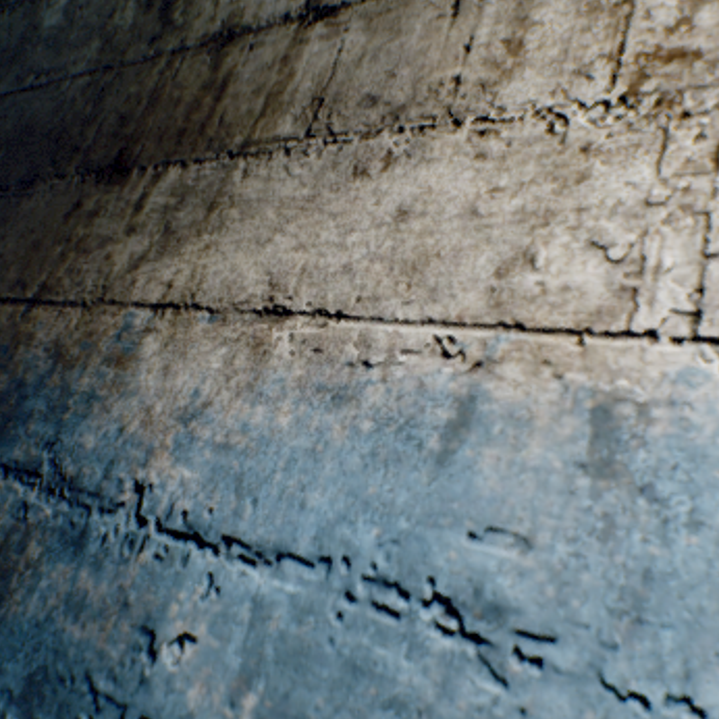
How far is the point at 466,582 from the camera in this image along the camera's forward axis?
2.26ft

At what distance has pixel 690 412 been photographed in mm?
659

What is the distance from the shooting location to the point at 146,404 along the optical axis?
1.05 metres

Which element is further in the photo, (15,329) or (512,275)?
(15,329)

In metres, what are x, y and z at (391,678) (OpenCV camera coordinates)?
(0.03, 0.32, 0.68)

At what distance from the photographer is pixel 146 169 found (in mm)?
1384

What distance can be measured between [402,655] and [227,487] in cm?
33

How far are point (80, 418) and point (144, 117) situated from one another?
2.44ft

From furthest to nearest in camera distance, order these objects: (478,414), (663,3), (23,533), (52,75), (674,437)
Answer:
(52,75)
(23,533)
(663,3)
(478,414)
(674,437)

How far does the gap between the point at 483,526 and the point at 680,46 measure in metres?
0.67

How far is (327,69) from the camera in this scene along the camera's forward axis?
4.00 ft

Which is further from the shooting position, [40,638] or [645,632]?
[40,638]

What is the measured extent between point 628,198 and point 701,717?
21.6 inches

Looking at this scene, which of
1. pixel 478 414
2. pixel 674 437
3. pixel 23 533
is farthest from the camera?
pixel 23 533

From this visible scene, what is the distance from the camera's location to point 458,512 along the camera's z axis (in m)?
0.73

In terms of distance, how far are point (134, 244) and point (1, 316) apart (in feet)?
1.21

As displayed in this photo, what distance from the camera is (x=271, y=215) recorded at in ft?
3.66

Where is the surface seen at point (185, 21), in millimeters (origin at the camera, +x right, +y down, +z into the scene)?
(-408, -791, 1542)

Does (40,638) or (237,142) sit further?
(237,142)

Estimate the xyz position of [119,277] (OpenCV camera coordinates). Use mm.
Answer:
(-455, -156, 1249)

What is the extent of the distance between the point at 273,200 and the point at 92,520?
0.59 meters

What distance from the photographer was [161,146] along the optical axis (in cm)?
140

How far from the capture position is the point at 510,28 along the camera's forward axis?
1029 millimetres
